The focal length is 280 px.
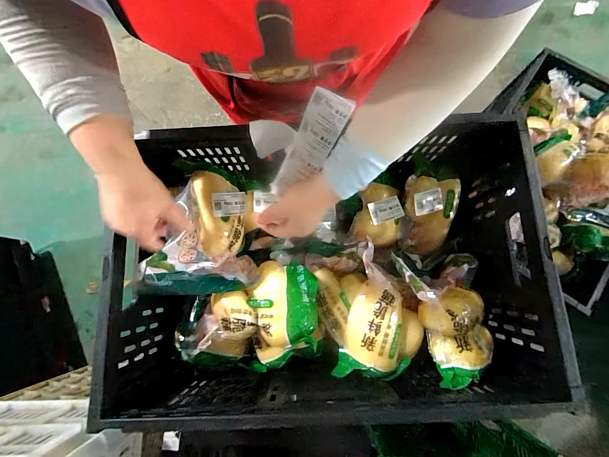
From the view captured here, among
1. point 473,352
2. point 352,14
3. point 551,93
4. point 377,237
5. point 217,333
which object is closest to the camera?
point 352,14

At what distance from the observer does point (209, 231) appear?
46.9 cm

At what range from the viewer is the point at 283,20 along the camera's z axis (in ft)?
0.622

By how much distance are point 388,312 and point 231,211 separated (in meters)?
0.303

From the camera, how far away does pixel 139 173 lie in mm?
338

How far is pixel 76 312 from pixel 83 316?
3.6 centimetres

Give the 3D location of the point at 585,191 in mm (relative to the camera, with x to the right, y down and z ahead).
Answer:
(612, -81, 612)

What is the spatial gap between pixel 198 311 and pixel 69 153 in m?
1.473

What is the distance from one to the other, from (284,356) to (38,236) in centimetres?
136.7

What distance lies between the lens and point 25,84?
166.2 centimetres

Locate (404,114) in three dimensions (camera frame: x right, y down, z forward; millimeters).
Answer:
(110, -126, 310)

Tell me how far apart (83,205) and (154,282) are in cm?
130.4

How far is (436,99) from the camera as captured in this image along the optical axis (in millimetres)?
294

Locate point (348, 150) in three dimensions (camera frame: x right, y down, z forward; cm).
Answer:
(5.3, -9.4, 34.0)

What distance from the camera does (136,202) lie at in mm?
337

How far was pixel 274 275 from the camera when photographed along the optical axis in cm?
47.3

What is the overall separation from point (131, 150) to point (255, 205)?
0.236m

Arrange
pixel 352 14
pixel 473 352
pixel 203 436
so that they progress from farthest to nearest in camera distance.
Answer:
pixel 203 436
pixel 473 352
pixel 352 14

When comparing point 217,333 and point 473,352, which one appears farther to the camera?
point 217,333

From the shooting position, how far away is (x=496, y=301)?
0.472m

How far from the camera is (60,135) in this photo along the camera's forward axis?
4.928 ft

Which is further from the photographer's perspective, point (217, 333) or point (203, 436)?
point (203, 436)

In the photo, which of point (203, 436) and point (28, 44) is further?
point (203, 436)
